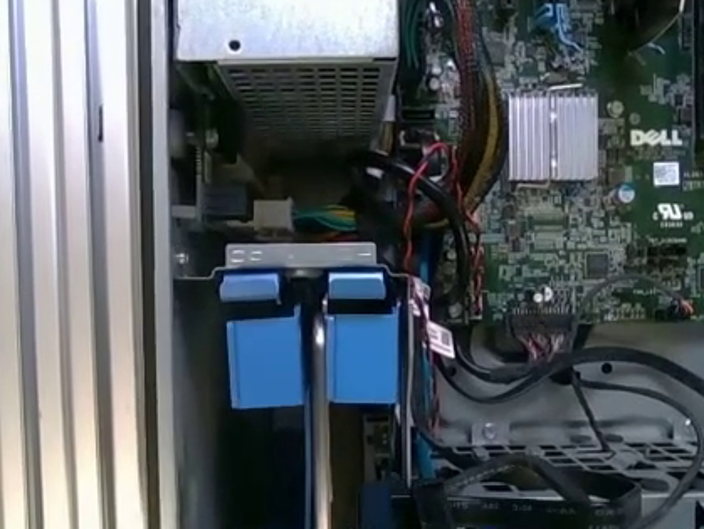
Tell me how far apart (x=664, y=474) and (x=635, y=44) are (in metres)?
0.193

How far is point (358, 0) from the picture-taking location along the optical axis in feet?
0.623

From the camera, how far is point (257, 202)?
0.246 meters

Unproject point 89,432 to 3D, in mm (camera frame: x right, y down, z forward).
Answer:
(-138, 89, 343)

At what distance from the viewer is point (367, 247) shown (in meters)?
0.196

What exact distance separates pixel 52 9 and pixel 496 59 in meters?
0.232

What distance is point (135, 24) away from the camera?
0.358 metres

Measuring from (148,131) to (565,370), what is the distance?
0.764 ft

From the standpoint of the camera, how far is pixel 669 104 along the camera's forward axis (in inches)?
13.41

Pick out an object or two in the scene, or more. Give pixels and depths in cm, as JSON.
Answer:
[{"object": "disk", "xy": [363, 360], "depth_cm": 19.5}]

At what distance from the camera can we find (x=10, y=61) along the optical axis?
353 mm

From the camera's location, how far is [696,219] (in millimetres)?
340

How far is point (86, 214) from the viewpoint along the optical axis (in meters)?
0.351

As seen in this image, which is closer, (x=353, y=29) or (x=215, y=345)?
(x=353, y=29)

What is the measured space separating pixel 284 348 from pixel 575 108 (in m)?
0.213

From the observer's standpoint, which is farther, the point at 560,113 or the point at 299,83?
the point at 560,113

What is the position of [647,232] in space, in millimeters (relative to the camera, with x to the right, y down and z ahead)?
(150, -16, 339)

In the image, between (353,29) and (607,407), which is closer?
(353,29)
